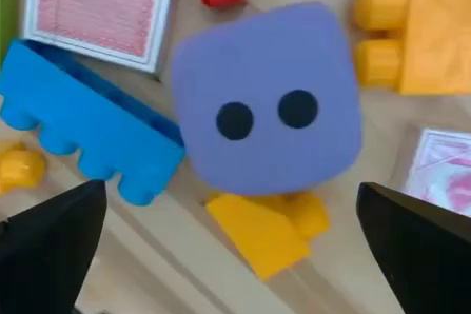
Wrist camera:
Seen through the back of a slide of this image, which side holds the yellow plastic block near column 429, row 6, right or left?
left
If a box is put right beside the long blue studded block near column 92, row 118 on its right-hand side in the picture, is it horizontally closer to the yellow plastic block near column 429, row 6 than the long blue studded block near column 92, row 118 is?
yes
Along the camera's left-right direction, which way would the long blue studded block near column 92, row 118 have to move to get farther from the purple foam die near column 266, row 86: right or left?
left
